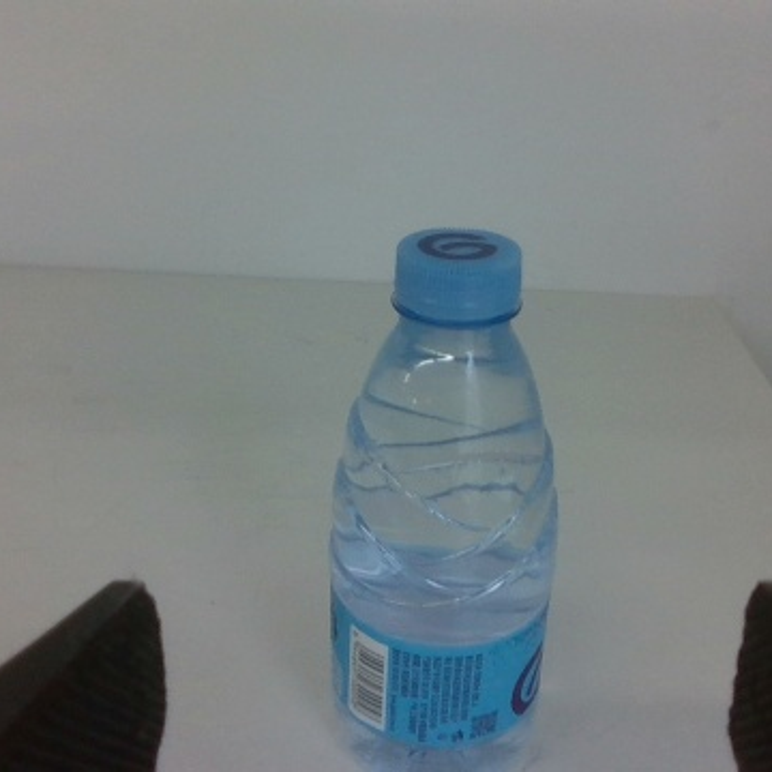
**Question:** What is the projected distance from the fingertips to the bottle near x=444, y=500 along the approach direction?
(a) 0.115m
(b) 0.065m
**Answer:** a

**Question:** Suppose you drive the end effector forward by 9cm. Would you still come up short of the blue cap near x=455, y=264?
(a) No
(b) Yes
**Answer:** b

